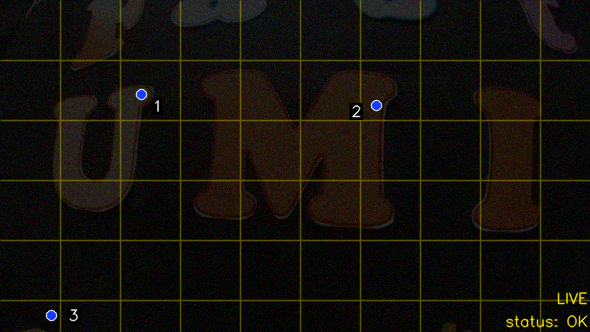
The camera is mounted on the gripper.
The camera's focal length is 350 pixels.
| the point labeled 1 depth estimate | 0.657m |
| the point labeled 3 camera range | 0.575m |
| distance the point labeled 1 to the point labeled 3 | 0.635m |
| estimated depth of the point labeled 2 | 0.579m |
